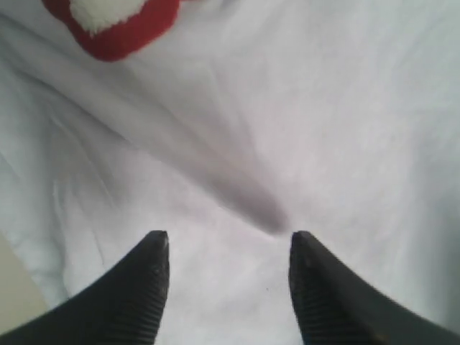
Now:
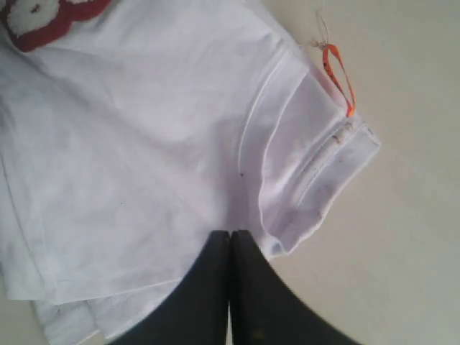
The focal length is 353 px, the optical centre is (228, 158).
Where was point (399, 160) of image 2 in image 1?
out of view
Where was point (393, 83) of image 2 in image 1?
out of view
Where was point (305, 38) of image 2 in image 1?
out of view
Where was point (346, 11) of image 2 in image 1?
out of view
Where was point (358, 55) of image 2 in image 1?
out of view
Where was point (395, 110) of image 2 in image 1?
out of view
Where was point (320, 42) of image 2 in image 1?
out of view
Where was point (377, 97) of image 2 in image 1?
out of view
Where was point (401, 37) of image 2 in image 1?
out of view
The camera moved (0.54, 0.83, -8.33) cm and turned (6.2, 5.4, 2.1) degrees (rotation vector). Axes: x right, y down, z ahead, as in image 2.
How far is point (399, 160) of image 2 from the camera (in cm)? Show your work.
Same point in image 1: out of view, so can't triangulate
Depth: about 24.8 cm
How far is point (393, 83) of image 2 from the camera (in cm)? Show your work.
Same point in image 1: out of view, so can't triangulate
Depth: about 25.3 cm
